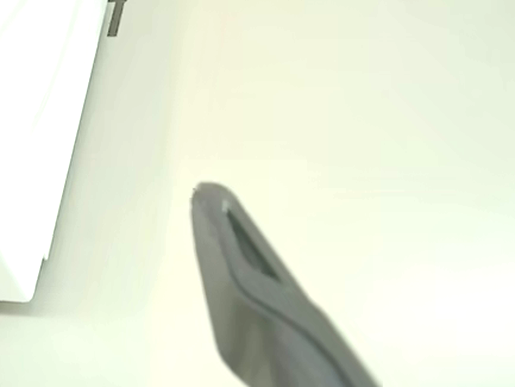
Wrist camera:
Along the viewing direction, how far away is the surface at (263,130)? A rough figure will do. 0.60 m
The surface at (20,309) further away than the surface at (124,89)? No
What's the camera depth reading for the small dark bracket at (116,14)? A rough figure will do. 0.70 m
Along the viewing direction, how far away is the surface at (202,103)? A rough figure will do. 0.62 m
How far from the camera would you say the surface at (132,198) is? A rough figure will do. 0.54 m
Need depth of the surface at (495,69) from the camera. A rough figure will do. 0.66 m
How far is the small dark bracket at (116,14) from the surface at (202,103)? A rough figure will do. 0.19 m
